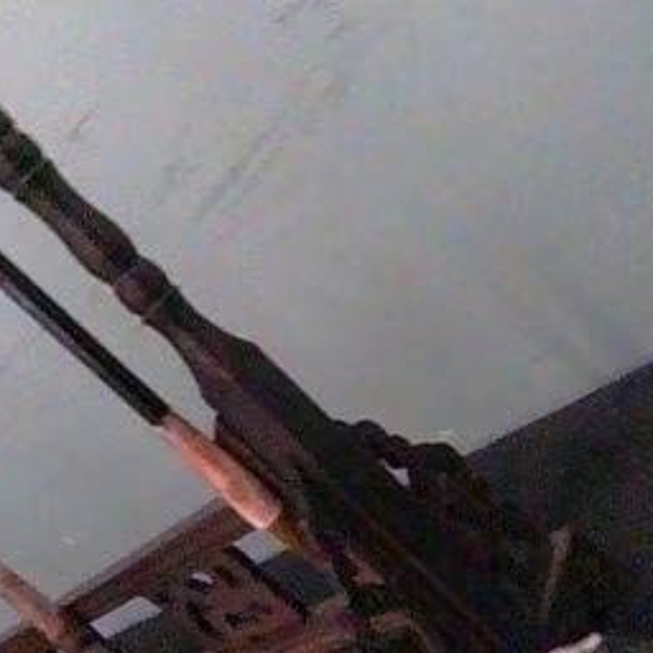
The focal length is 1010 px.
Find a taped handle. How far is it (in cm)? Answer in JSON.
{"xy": [207, 460], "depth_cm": 25.1}
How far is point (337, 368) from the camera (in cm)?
45.7
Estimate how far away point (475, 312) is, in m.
0.406
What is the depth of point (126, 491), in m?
0.592
